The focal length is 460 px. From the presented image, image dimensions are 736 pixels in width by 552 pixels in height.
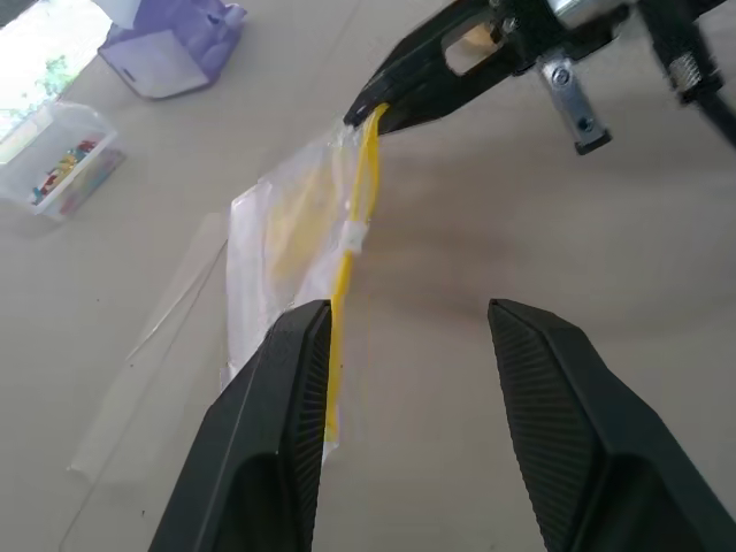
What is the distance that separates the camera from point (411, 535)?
16.3 centimetres

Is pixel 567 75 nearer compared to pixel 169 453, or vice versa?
pixel 567 75

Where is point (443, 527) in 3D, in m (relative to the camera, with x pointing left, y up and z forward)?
(-0.029, -0.089, 0.160)

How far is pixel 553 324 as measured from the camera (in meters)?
0.080

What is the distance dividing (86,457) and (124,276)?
0.407 ft

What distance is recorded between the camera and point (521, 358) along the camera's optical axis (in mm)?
85

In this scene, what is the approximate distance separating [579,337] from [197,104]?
1.413 ft

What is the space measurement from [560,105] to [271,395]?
0.553 feet

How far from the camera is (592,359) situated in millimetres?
71

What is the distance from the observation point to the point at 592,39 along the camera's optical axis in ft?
0.603

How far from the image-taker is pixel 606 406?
0.208ft

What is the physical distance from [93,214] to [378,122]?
0.950ft

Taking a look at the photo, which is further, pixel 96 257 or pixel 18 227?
pixel 18 227

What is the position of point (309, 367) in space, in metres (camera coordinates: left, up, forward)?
(0.008, -0.014, 0.072)

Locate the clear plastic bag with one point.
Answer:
[293, 246]

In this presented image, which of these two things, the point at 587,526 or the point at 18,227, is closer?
the point at 587,526

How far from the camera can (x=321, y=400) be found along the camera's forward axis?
0.079 metres

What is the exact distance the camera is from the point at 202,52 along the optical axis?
0.415 meters
